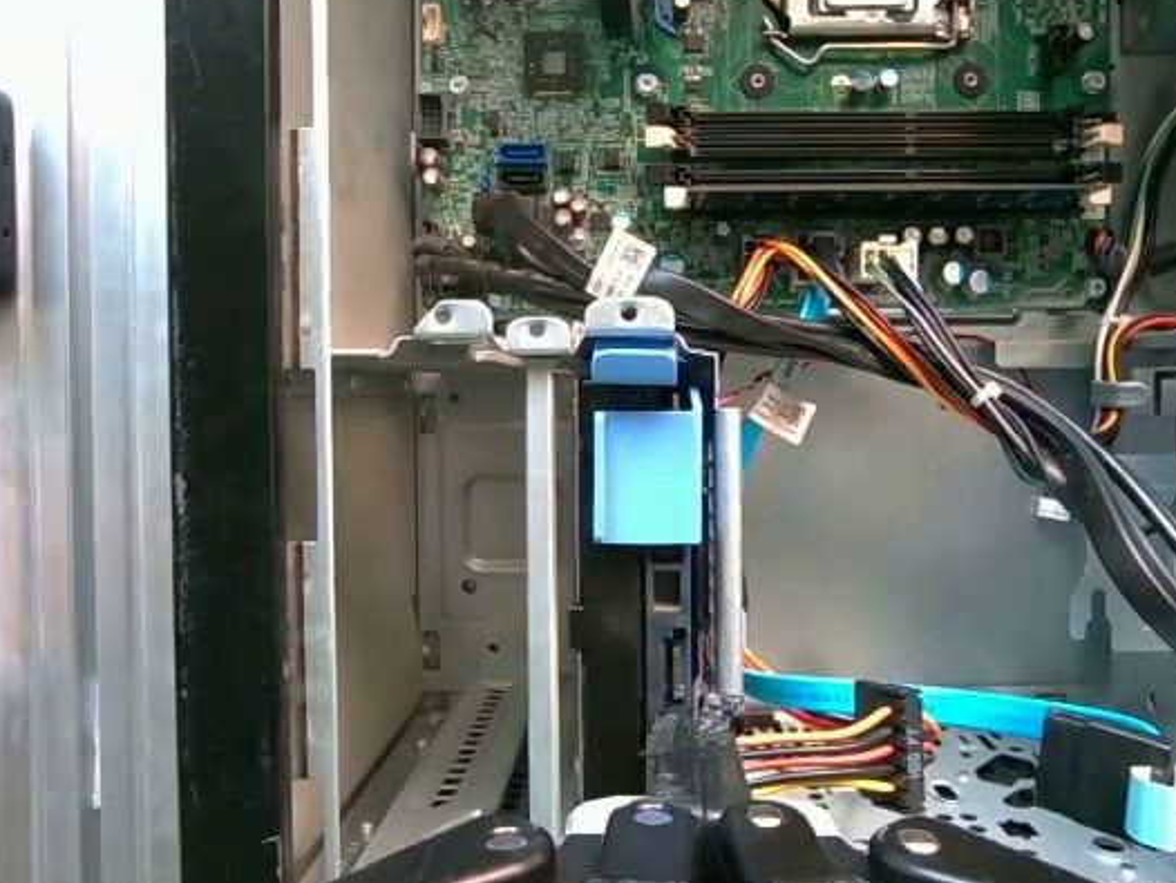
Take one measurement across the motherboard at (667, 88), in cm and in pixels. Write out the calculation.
Actual size ≈ 24.2 cm
Edges: (423, 88), (1112, 88)
Size in the image = 1112 − 423 = 689 px
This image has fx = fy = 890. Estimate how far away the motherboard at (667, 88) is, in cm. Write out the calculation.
Depth = focal length × actual size / size in the image = 890 × 24.2 / 689 = 31.3 cm
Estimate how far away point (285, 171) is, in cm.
15.9
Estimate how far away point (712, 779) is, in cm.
14.1
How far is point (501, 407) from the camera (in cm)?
32.6
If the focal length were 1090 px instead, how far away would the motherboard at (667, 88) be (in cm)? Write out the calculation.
Depth = focal length × actual size / size in the image = 1090 × 24.2 / 689 = 38.3 cm
